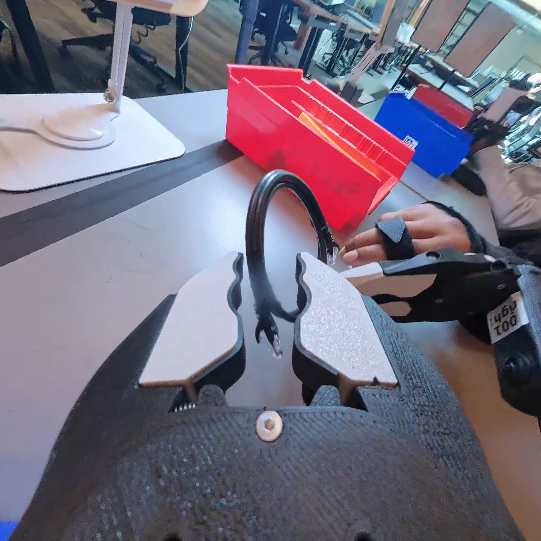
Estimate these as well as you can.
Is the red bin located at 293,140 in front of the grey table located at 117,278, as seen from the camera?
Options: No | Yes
No
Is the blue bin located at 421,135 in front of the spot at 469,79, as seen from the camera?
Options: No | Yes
Yes
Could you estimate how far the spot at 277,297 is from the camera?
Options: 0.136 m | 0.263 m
0.263 m
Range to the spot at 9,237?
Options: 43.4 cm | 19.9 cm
19.9 cm
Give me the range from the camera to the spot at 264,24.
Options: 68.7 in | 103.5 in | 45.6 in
103.5 in
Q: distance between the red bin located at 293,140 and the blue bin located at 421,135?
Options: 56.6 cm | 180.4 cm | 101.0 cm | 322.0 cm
56.6 cm
